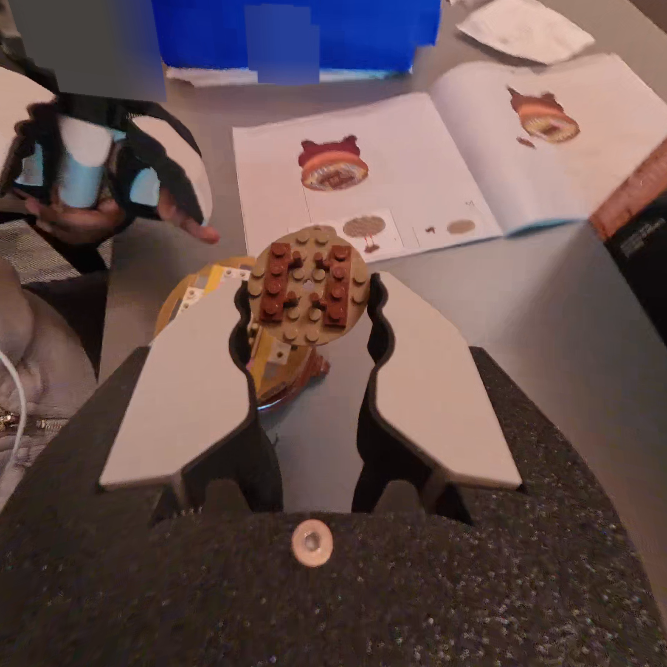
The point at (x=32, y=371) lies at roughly twenty-one centimetres from the camera.
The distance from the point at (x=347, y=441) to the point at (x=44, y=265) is one hundred thirty centimetres.
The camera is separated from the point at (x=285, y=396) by twenty centimetres.
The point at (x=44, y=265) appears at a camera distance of one hundred five centimetres.
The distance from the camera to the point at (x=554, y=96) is thirty-two centimetres.
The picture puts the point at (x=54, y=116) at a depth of sixteen centimetres.
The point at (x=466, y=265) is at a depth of twenty-six centimetres.
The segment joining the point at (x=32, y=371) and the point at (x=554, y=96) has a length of forty-nine centimetres.
